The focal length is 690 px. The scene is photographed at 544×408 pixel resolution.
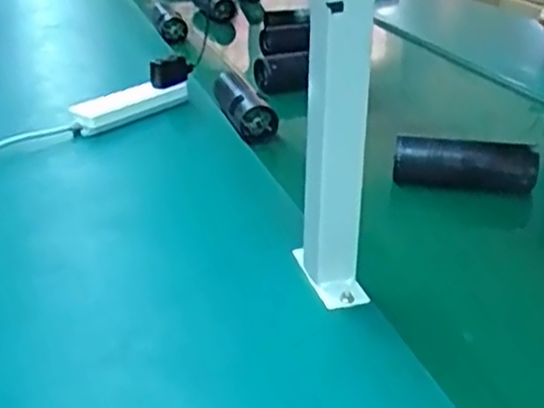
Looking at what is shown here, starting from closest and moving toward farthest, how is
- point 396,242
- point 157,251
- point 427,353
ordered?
1. point 157,251
2. point 396,242
3. point 427,353

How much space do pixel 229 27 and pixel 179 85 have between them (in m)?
0.645

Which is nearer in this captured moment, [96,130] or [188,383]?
[188,383]

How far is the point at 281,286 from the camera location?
0.593 meters

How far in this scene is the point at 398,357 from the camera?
51.0 centimetres

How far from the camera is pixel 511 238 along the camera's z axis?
0.899 metres

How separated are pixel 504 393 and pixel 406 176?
16.07 inches

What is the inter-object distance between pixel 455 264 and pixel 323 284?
37.9cm

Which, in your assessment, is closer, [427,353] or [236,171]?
[236,171]

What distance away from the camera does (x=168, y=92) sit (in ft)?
3.342

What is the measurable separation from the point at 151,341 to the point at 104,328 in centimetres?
4.9

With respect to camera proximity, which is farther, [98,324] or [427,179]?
[427,179]

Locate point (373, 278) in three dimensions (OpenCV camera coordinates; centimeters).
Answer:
(14.0, 10.3, 94.5)

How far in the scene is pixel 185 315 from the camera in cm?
55.7

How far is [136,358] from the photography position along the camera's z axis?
534mm

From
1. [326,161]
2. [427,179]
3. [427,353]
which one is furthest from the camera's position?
[427,353]

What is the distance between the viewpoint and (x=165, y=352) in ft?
1.753

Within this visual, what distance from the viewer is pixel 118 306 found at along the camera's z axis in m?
0.586

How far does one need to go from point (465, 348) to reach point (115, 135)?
1.914ft

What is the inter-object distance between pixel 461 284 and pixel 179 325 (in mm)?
517

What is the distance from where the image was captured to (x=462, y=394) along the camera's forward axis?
1.019 meters

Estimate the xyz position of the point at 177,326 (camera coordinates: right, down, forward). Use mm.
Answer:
(-76, 98, 551)

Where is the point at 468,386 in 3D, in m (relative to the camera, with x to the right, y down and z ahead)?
(0.290, 0.270, 1.016)
